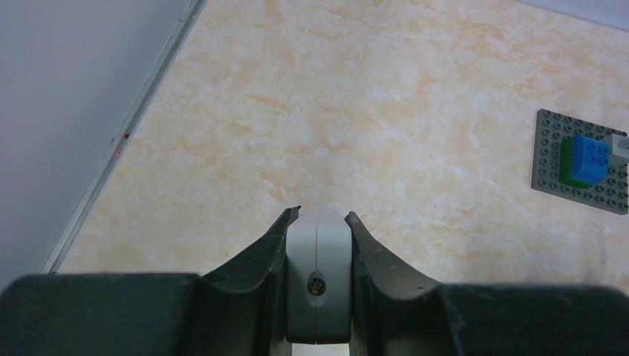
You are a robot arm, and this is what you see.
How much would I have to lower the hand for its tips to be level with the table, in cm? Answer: The drop is 26.0 centimeters.
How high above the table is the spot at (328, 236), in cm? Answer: It's 31.3 centimeters up.
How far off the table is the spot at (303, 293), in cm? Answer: Its height is 30.9 centimeters.
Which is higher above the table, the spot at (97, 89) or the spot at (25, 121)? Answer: It's the spot at (25, 121).
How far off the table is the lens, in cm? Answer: It's 40.7 centimeters up.
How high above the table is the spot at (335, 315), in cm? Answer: It's 30.9 centimeters up.
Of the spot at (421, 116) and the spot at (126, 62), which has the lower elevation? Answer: It's the spot at (421, 116).
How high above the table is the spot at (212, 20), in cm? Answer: It's 0.0 centimeters up.
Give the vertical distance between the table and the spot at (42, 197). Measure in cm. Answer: Its height is 1.8 centimeters.
